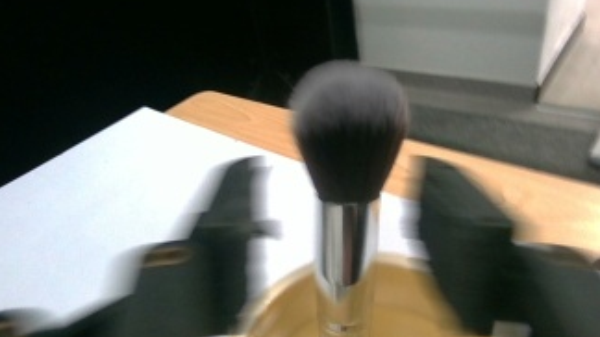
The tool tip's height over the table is 145 mm.
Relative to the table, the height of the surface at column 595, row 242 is 0 mm.
